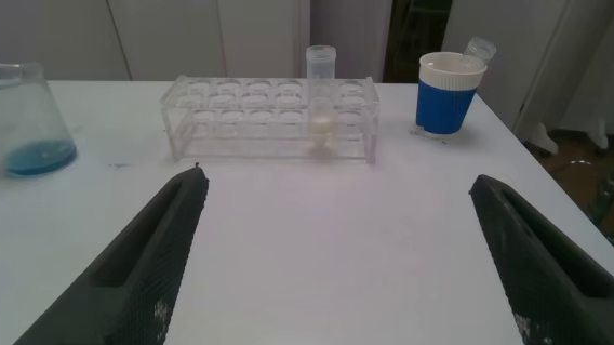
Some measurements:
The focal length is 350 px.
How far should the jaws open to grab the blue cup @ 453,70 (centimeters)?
Roughly 6.3 cm.

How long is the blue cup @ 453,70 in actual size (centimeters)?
Roughly 10.2 cm.

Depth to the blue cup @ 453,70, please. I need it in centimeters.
Roughly 43.6 cm.

